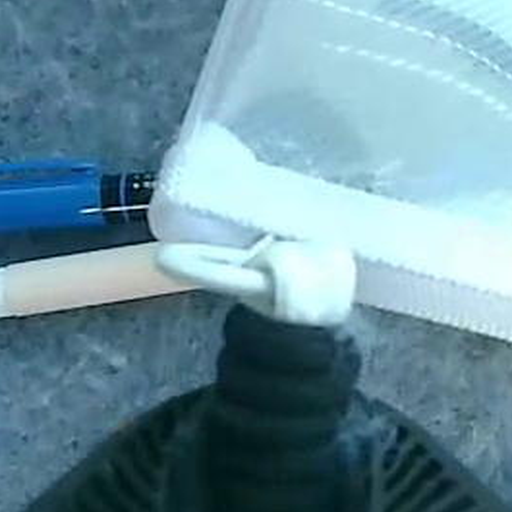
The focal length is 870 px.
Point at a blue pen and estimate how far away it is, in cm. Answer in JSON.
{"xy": [33, 196], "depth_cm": 19.4}
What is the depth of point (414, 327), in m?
0.202
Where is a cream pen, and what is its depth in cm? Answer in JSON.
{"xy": [64, 290], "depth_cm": 19.4}
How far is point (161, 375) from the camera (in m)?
0.201
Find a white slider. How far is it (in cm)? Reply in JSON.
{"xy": [310, 283], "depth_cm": 11.5}
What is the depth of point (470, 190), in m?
0.186
